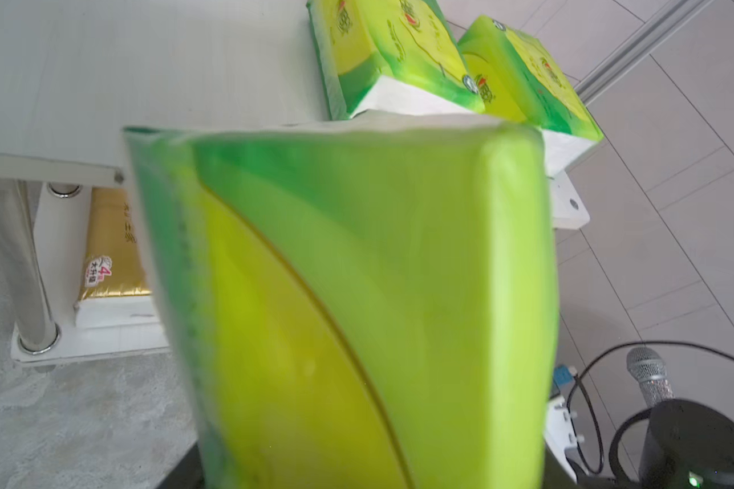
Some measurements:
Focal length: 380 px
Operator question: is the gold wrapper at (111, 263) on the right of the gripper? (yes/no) No.
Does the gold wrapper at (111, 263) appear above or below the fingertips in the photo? Above.
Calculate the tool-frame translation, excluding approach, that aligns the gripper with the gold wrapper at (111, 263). Left 0.231 metres, then down 0.115 metres.
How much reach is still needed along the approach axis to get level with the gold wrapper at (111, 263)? 0.216 metres.
